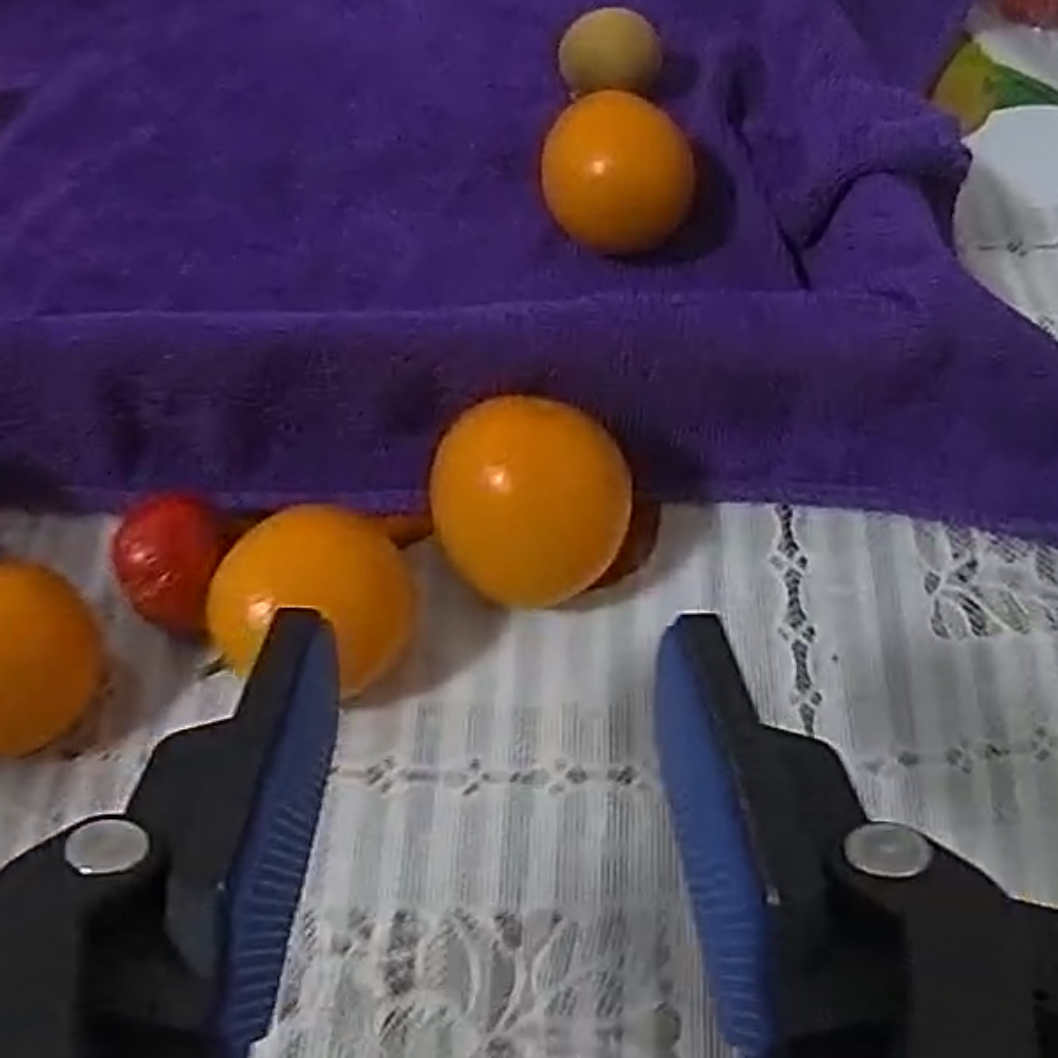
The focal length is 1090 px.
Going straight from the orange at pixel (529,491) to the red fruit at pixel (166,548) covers 62 millimetres.
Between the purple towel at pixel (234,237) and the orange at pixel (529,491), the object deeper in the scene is the purple towel.
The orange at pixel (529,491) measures 32 millimetres across.
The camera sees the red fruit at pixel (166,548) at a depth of 175 millimetres.
